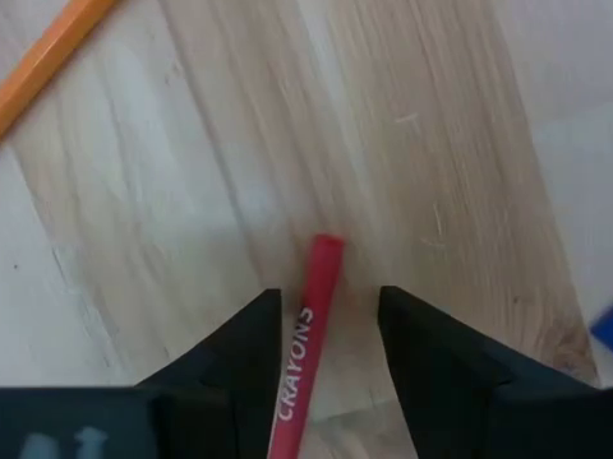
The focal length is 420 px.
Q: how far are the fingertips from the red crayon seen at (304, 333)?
About 0.010 m
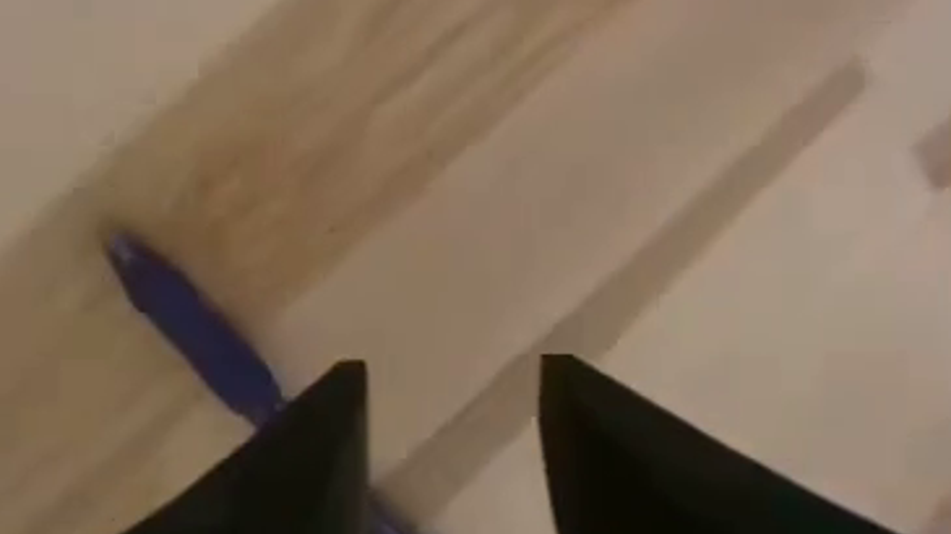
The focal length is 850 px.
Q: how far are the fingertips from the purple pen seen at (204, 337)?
About 0.069 m
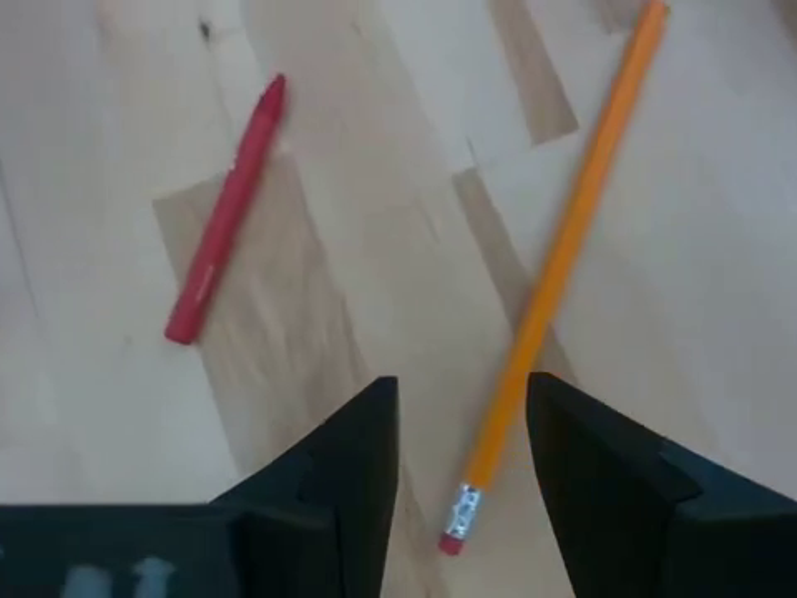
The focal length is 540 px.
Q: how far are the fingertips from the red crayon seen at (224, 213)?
About 0.092 m
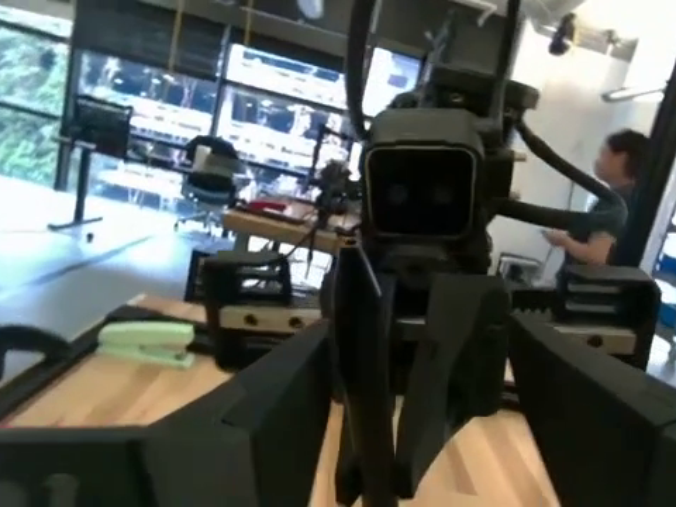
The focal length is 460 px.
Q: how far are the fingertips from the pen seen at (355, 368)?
About 0.018 m
